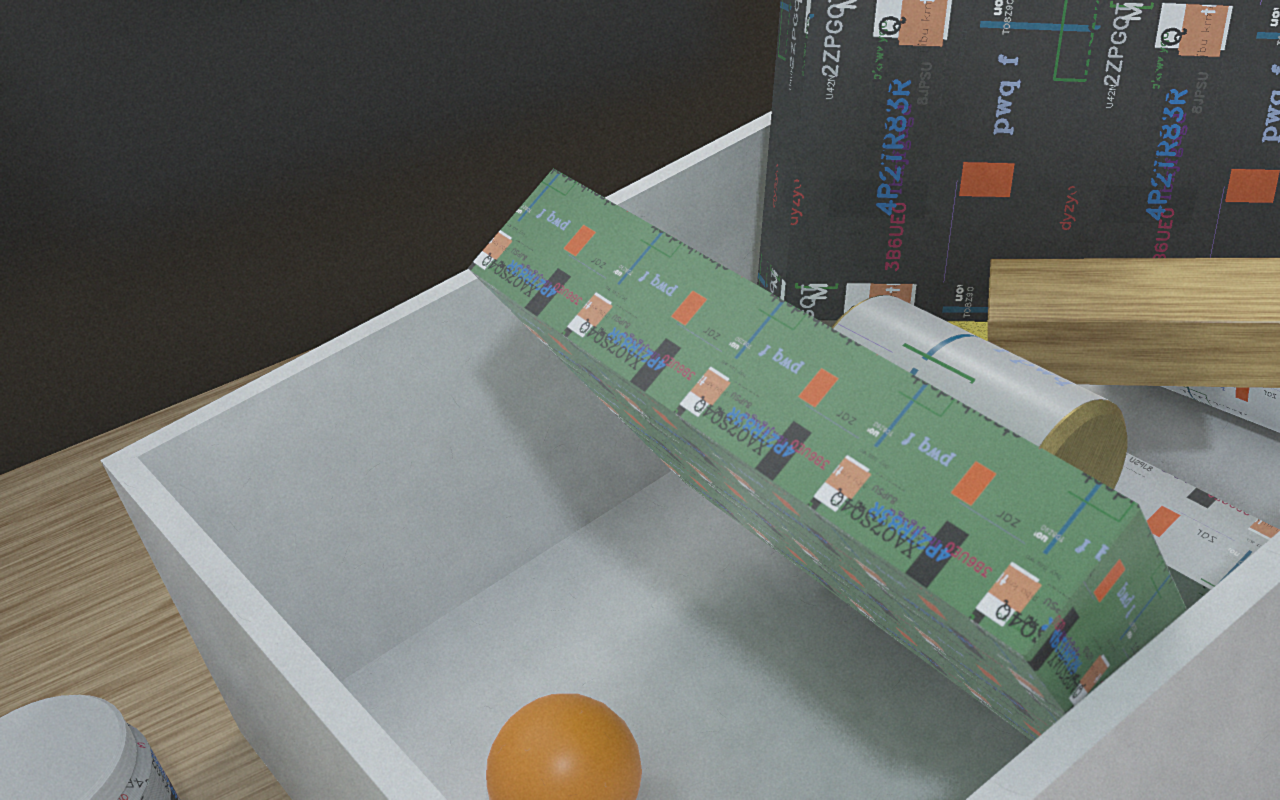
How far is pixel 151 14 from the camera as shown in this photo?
2.870 ft

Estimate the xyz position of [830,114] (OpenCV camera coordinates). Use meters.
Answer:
(0.088, -0.132, 0.658)

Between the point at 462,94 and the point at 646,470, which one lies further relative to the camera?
the point at 462,94

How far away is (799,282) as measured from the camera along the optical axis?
2.249 feet

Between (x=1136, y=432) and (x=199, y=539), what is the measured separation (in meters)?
0.478

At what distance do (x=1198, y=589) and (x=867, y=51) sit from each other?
276 mm

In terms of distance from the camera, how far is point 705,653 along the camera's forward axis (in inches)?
26.77

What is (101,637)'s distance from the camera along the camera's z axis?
0.791 m

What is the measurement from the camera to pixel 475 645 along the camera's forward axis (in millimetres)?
718

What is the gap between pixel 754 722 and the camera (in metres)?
0.638

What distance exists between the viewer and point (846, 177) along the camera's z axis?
2.198 ft

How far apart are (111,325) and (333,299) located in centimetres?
14.9

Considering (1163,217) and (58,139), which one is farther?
(58,139)

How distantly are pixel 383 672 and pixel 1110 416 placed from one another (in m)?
0.376

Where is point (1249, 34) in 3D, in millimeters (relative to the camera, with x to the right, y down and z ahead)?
(287, -172, 671)

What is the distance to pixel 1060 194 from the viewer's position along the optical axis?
687 mm

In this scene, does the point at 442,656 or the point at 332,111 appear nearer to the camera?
the point at 442,656
